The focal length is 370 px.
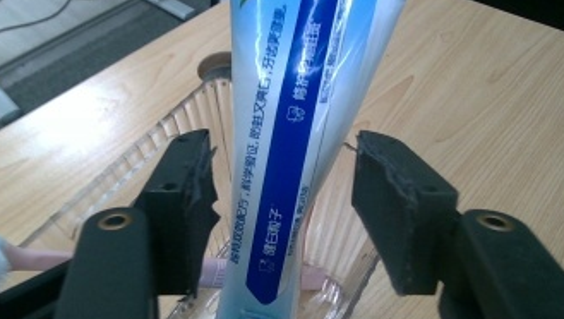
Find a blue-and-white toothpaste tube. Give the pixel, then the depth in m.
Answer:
(300,132), 0.096 m

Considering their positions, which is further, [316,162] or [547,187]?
[547,187]

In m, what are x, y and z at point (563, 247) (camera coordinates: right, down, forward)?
(0.170, 0.054, 0.233)

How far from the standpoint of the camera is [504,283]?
0.059 metres

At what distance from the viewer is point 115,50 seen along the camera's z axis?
4.267 feet

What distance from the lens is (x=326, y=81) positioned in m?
0.093

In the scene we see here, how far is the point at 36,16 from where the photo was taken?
1.420 meters

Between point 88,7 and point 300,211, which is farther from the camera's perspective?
point 88,7

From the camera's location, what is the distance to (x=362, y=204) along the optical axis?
0.105m

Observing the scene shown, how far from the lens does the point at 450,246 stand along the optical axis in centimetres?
7.8

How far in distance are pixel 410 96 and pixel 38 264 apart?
0.940 ft

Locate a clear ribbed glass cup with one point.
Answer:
(129, 175)

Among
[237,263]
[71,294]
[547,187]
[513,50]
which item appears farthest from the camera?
[513,50]

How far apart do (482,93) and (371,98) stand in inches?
3.63

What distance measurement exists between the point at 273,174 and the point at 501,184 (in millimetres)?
222

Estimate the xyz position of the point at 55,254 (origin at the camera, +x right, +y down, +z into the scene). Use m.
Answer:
(-0.068, 0.029, 0.107)

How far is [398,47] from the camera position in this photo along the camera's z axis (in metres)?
0.356

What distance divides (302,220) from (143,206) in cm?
4.6

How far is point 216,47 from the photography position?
13.96 inches
